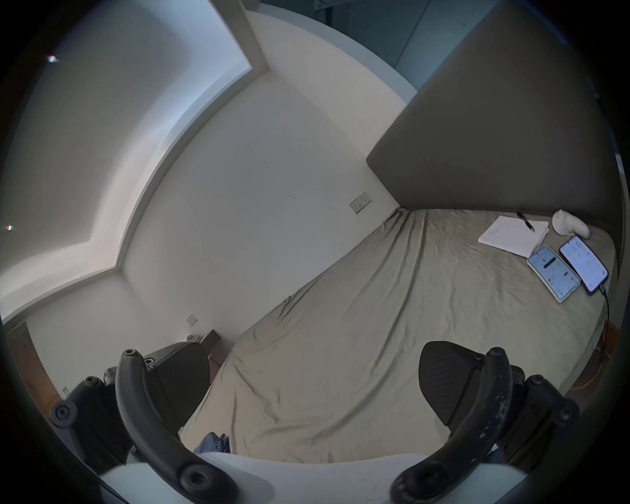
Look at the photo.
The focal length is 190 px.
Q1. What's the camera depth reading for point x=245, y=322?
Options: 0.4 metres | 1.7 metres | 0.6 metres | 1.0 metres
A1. 1.7 metres

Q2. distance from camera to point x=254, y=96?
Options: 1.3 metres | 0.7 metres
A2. 1.3 metres

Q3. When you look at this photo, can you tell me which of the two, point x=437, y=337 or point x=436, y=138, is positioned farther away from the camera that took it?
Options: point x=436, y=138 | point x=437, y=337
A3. point x=436, y=138

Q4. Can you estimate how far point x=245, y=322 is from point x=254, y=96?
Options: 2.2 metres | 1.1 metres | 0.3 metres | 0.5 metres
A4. 2.2 metres

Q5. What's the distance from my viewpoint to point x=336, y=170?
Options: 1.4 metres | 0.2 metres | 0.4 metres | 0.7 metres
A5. 1.4 metres

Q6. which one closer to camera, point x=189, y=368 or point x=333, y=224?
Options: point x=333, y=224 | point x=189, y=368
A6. point x=189, y=368

